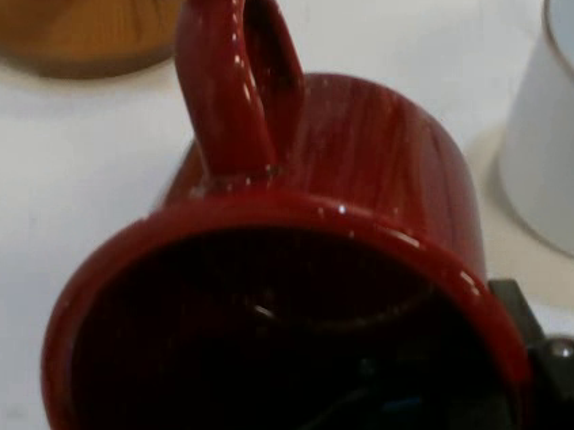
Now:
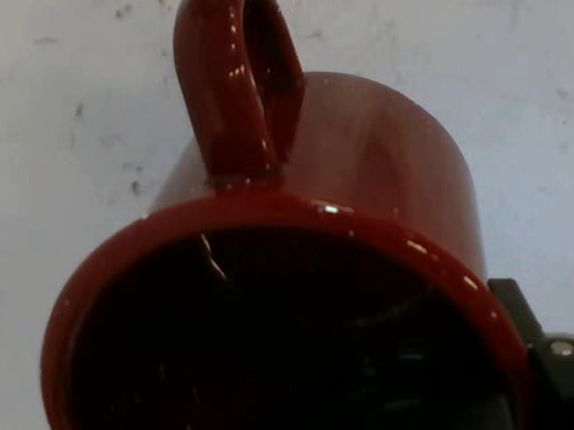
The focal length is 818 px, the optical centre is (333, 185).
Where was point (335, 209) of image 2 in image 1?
moved
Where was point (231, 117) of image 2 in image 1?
moved
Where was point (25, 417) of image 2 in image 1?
out of view
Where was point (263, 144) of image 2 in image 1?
moved
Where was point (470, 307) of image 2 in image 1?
on the gripper
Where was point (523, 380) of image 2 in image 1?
moved
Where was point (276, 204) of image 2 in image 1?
moved
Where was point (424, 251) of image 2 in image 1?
moved
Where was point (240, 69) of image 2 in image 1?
moved
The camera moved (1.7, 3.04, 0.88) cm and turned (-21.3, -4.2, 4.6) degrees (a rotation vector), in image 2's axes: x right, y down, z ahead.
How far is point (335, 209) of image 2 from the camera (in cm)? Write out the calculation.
Same point in image 1: it moved, so can't triangulate
Depth ≈ 12.6 cm
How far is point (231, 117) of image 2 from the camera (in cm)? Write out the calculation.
Same point in image 1: it moved, so can't triangulate
Depth ≈ 13.3 cm
